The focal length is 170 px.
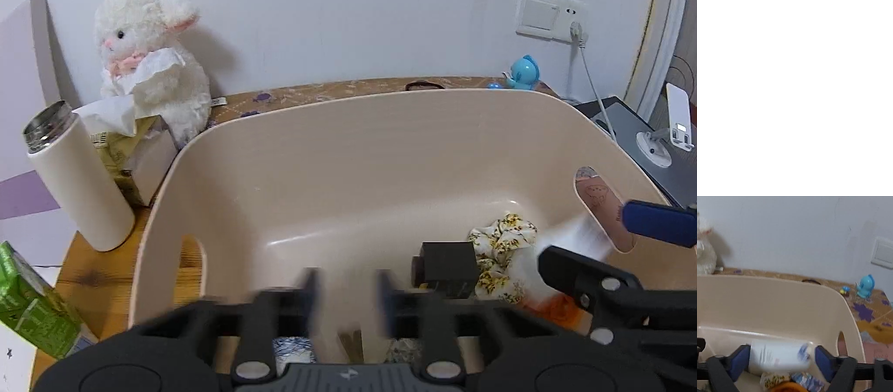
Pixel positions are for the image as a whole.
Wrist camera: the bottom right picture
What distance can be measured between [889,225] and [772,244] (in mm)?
374

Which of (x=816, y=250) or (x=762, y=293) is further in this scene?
(x=816, y=250)

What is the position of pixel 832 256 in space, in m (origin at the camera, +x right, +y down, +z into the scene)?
(0.117, -0.118, 0.515)

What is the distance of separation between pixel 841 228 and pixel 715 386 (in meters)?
0.499

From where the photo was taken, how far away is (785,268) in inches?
21.85

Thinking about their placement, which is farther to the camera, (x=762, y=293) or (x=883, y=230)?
(x=883, y=230)

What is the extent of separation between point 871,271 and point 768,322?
15.66 inches

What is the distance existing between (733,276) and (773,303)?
79mm

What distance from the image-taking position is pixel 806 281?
528 mm

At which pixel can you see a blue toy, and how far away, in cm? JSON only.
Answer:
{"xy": [865, 287], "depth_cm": 46.1}

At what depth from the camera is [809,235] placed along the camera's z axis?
19.26 inches

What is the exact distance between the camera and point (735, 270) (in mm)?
553

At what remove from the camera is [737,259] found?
1.819 feet

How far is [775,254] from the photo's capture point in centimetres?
53.3

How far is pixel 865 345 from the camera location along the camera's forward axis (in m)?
0.236

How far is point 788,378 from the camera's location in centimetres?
21.1

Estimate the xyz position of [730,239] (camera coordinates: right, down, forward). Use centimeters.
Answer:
(-20.9, -18.5, 51.6)

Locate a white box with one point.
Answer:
(777, 356)

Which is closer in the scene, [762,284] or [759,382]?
[759,382]
